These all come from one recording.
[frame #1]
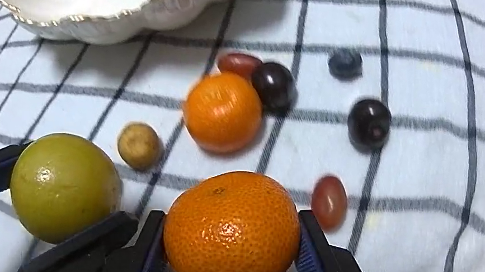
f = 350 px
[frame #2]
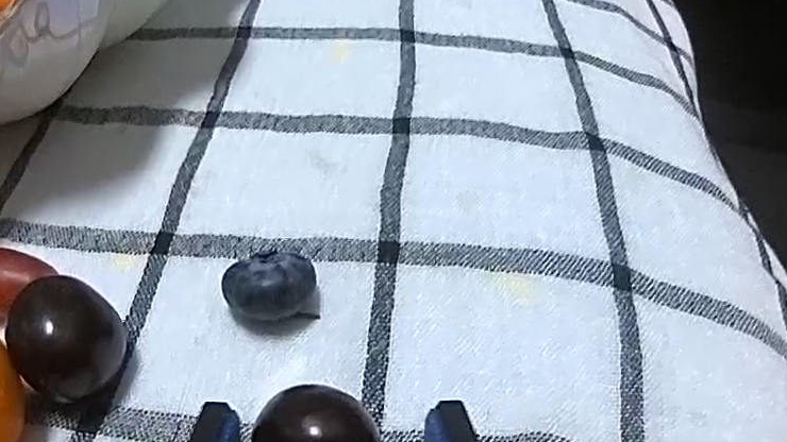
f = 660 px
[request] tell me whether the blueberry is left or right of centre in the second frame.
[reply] left
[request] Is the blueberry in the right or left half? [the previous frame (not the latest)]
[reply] right
